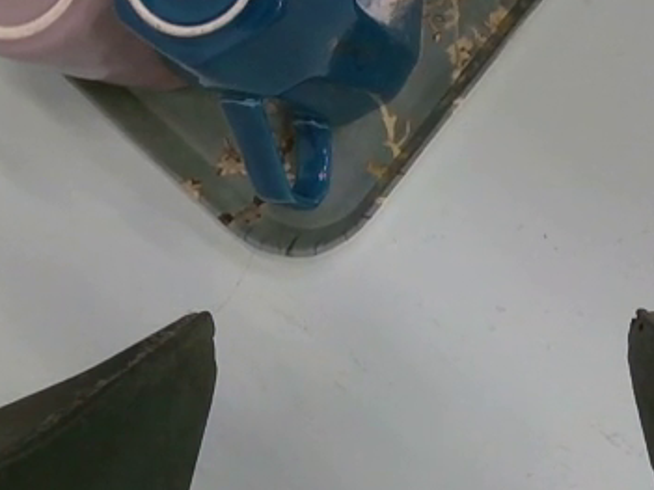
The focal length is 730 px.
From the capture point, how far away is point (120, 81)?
1.062ft

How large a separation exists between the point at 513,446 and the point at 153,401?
22.5 cm

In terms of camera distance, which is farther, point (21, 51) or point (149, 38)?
point (21, 51)

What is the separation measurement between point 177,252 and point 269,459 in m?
0.108

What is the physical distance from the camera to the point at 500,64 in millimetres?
296

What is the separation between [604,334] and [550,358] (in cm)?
2.5

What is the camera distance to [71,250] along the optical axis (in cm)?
38.4

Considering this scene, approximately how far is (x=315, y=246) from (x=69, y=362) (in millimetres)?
152

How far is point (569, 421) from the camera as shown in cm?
29.8

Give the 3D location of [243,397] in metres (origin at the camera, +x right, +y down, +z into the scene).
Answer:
(-0.039, 0.073, 0.355)

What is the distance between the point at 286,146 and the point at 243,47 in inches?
4.43

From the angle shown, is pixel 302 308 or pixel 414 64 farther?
pixel 302 308

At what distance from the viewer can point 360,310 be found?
0.329 meters

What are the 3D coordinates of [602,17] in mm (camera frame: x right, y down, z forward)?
(111, -92, 280)

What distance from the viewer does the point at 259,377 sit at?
0.351 meters

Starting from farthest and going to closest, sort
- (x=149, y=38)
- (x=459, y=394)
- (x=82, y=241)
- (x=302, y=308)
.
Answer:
(x=82, y=241), (x=302, y=308), (x=459, y=394), (x=149, y=38)

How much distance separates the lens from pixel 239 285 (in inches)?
13.81

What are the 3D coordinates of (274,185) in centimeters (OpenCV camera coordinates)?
(-1.9, -2.2, 27.4)

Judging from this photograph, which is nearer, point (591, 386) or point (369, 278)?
point (591, 386)

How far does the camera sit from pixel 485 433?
1.024ft

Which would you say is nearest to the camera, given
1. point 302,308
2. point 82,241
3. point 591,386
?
point 591,386

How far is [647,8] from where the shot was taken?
0.273 metres

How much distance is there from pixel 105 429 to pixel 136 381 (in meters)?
0.012
